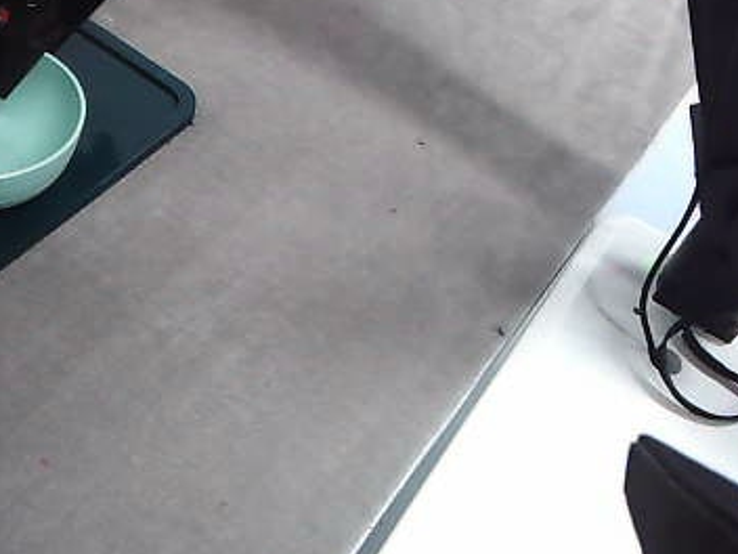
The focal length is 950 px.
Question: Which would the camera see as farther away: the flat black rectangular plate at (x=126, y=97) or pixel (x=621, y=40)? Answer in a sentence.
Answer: Of the flat black rectangular plate at (x=126, y=97) and pixel (x=621, y=40), the one with the larger depth is pixel (x=621, y=40).

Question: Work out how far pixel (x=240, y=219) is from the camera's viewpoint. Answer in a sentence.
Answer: Seen from the camera, pixel (x=240, y=219) lies at a depth of 60 cm.

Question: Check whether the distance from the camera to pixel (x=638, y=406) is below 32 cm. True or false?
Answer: false

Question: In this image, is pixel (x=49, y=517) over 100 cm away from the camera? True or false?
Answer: false

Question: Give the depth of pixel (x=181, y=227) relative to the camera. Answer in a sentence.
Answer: The z-distance from the camera to pixel (x=181, y=227) is 58 cm.

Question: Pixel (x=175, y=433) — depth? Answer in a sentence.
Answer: The z-distance from the camera to pixel (x=175, y=433) is 50 cm.

